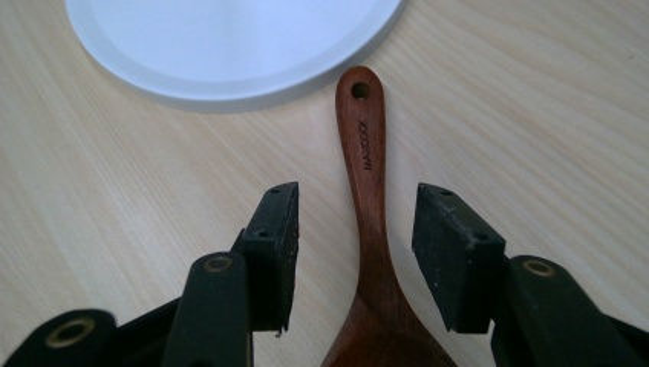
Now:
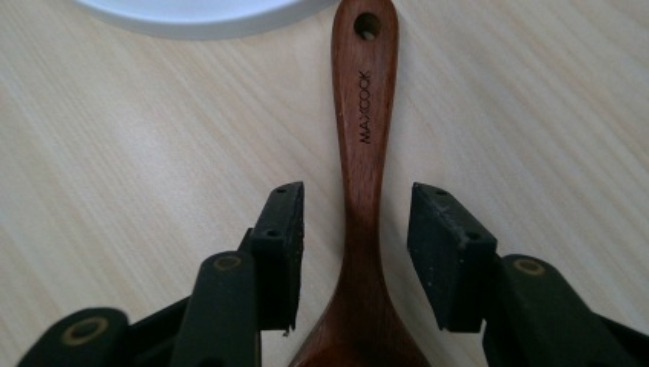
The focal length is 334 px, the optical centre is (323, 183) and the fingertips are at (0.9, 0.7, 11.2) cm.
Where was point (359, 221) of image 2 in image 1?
[369, 229]
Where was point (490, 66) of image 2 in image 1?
[455, 113]
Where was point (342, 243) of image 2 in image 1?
[357, 257]
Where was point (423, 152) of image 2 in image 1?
[414, 178]
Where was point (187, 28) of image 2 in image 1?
[229, 103]
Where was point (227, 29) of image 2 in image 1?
[257, 103]
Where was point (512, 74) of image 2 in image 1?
[471, 117]
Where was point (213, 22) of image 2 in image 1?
[248, 97]
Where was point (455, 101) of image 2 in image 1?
[433, 140]
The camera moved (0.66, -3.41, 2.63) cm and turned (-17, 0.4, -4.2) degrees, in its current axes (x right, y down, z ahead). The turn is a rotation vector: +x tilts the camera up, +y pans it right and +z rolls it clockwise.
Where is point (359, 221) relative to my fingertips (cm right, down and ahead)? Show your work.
In image 1: (369, 229)
Lens distortion: small
Corrected for the turn = (369, 229) rotated by (17, -0.4, 4.2) degrees = (367, 132)
Parallax in y = 132 - 221 = -89 px
Pixels from centre = 132 - 183 = -51 px
Depth = (focal length · move down - pixels from centre · move ahead) / parallax = (334 · (-3.41) - (-51) · 2.63) / (-89) = (-1138.94 - (-134.13)) / (-89) = -1004.81 / (-89) = 11.3 cm
Right of the camera = (x - centre x) · depth / focal length = (359 - 323) · 11.3 / 334 = 1.2 cm
Down from the camera = (y - centre y) · depth / focal length = (221 - 183) · 11.3 / 334 = 1.3 cm
From the fingertips = (right, down, depth) - fingertips = (1.2, 1.3, 11.3) - (0.9, 0.7, 11.2) = (0.3, 0.6, 0.1) cm
Would closing now pinch that exact spot? yes
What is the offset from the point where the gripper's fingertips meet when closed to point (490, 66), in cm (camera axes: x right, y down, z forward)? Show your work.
In image 1: (455, 113)
Lens distortion: small
Corrected for the turn = (455, 113) rotated by (17, -0.4, 4.2) degrees = (476, 11)
Parallax in y = 11 - 66 = -55 px
Pixels from centre = 11 - 183 = -172 px
Depth = (focal length · move down - pixels from centre · move ahead) / parallax = (334 · (-3.41) - (-172) · 2.63) / (-55) = (-1138.94 - (-452.36)) / (-55) = -686.58 / (-55) = 12.5 cm
Right of the camera = (x - centre x) · depth / focal length = (490 - 323) · 12.5 / 334 = 6.2 cm
Down from the camera = (y - centre y) · depth / focal length = (66 - 183) · 12.5 / 334 = -4.4 cm
From the fingertips = (right, down, depth) - fingertips = (6.2, -4.4, 12.5) - (0.9, 0.7, 11.2) = (5.3, -5.1, 1.3) cm
Would closing now pinch that exact spot? no
